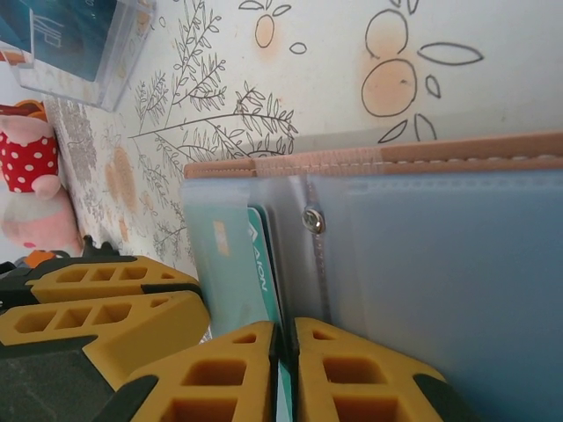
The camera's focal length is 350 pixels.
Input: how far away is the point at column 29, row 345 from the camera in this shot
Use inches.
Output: 3.9 in
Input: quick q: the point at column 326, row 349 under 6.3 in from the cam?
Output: yes
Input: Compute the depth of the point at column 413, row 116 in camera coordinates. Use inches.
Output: 2.6 in
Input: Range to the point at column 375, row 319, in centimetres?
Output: 7.6 cm
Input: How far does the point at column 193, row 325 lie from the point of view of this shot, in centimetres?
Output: 12.6 cm
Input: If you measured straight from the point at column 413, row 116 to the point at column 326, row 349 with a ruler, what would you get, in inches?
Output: 2.0 in
